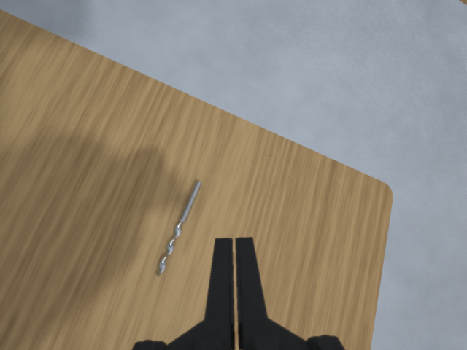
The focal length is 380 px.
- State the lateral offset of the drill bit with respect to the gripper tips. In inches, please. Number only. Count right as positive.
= -1.3
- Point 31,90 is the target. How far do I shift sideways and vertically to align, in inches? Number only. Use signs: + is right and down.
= [-4.8, -0.9]
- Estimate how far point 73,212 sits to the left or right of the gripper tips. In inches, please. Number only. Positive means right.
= -3.7
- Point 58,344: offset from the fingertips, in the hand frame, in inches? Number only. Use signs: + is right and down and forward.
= [-3.7, 3.5, 1.2]
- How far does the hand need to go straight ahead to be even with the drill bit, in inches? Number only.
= 3.4
